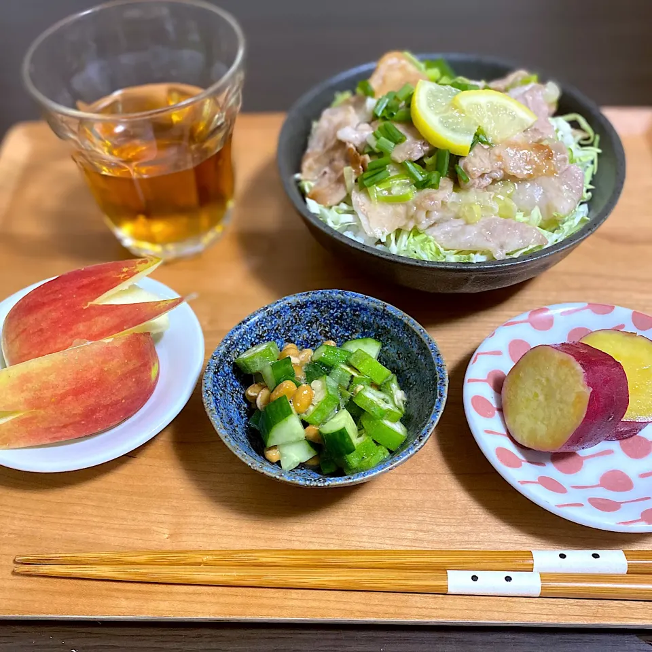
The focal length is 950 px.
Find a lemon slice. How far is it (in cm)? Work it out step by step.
Location: (495, 113)
Opposite edges: (454, 97), (530, 125)
Size in pixels = sqrt((530 - 454)^2 + (125 - 97)^2) = 81 px
True size: about 3.7 cm
Depth = focal length * true size / size in pixels = 950 * 3.7 / 81 = 43.4 cm
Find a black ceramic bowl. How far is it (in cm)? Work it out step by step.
Location: (449, 271)
Opposite edges: (280, 176), (614, 200)
Size in pixels = sqrt((614 - 280)^2 + (200 - 176)^2) = 335 px
True size: about 15.2 cm
Depth = focal length * true size / size in pixels = 950 * 15.2 / 335 = 43.1 cm
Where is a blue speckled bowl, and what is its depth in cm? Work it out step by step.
Location: (312, 333)
Opposite edges: (202, 388), (442, 359)
Size in pixels = sqrt((442 - 202)^2 + (388 - 359)^2) = 242 px
True size: about 10.1 cm
Depth = focal length * true size / size in pixels = 950 * 10.1 / 242 = 39.6 cm
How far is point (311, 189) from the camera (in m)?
0.450
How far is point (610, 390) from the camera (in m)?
0.362
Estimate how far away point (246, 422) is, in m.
0.388
